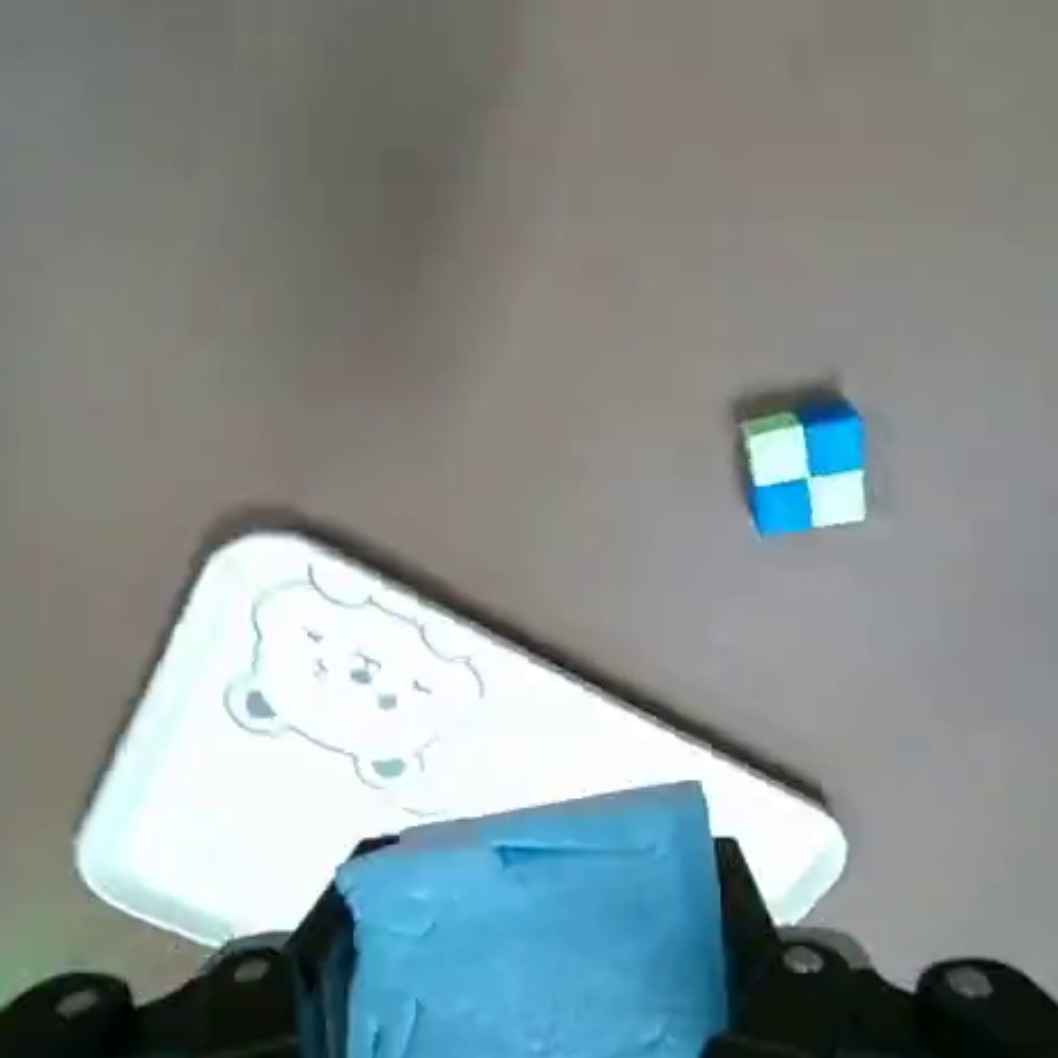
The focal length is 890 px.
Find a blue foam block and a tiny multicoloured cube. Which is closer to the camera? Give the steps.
Blue foam block: pixel (542, 946), depth: about 12.9 cm
Tiny multicoloured cube: pixel (808, 453), depth: about 31.7 cm
Depths: 12.9 < 31.7
Closer to the camera: blue foam block
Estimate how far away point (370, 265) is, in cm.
31.0
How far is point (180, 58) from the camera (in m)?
0.28
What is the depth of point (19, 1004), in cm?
9.9
